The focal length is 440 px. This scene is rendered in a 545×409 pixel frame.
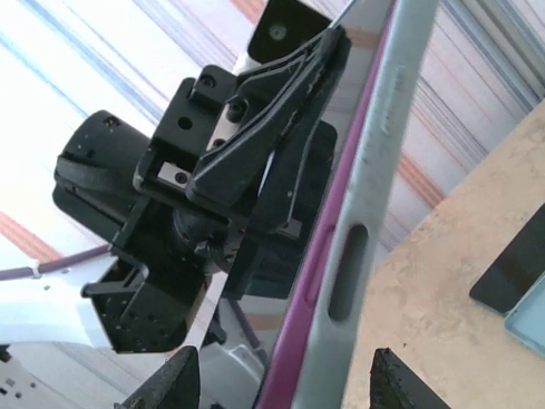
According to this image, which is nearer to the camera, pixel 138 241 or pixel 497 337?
pixel 138 241

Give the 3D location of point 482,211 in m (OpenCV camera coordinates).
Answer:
(0.288, 0.009, 0.594)

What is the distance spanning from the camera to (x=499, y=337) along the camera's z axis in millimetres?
419

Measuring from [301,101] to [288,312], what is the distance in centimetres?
8.9

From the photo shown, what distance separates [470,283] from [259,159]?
42.4cm

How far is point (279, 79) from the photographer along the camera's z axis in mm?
183

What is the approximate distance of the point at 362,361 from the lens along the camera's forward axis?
55.9 centimetres

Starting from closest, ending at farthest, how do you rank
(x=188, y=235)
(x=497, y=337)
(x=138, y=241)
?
(x=188, y=235) → (x=138, y=241) → (x=497, y=337)

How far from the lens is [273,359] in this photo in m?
0.087

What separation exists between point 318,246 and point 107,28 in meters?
0.690

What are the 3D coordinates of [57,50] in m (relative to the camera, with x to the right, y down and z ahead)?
(-0.323, -0.231, 0.672)

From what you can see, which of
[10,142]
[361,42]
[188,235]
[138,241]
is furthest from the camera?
[10,142]

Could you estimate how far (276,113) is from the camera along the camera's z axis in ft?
0.527

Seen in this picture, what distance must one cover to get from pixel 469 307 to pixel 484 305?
2.3 centimetres

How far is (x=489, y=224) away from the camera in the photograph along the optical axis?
0.561 m

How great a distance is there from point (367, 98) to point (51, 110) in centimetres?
70.1

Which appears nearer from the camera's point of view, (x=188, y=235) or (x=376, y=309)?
(x=188, y=235)

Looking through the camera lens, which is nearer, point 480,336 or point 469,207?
point 480,336

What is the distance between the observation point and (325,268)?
9.0cm

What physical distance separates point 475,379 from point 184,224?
32.6cm

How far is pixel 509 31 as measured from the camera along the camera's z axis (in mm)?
688

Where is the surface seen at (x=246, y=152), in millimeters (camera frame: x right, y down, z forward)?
(-10, -20, 172)

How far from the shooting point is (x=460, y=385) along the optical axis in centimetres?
41.4
